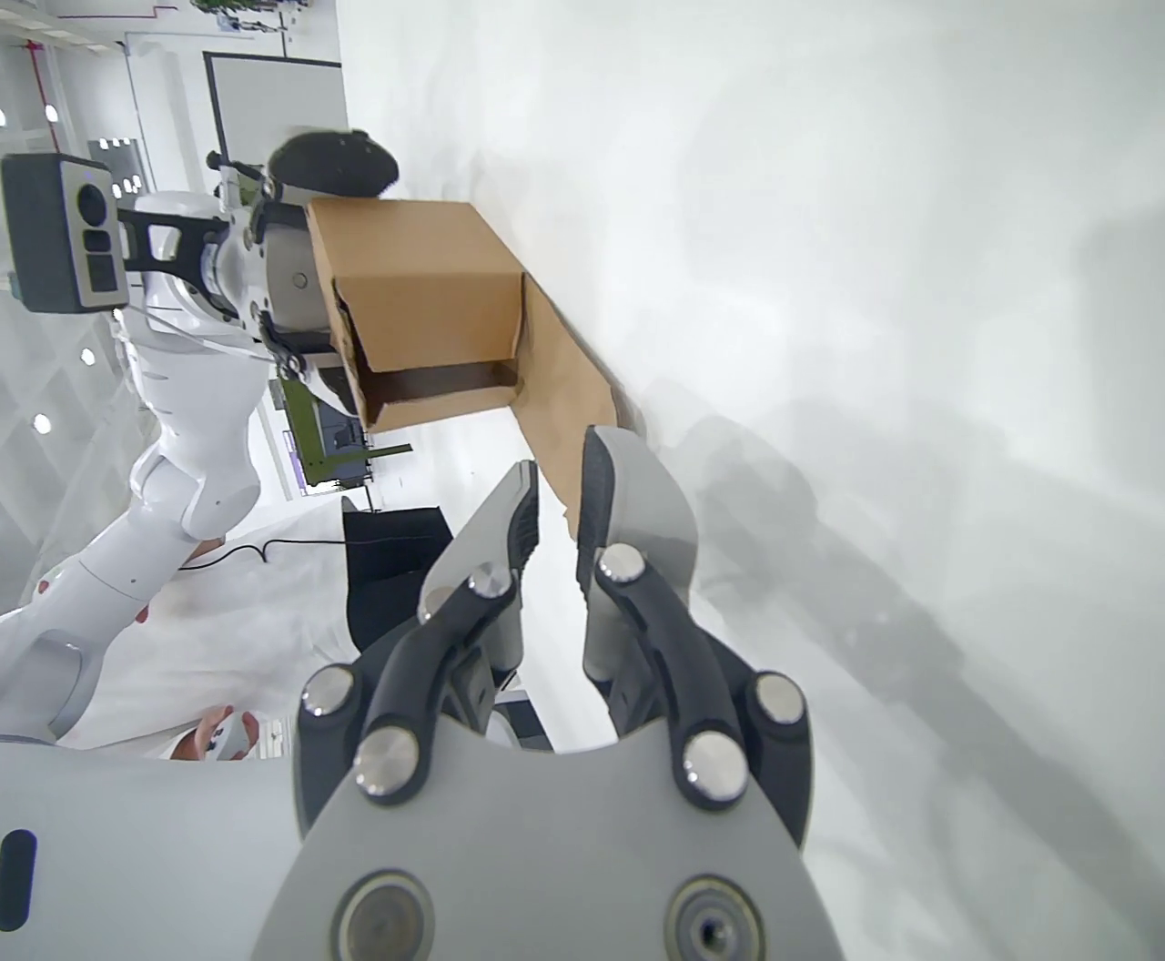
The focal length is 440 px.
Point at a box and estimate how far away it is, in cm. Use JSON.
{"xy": [439, 321], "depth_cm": 18.8}
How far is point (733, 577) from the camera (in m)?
0.120
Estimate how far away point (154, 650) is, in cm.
67.6
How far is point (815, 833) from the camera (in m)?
0.110
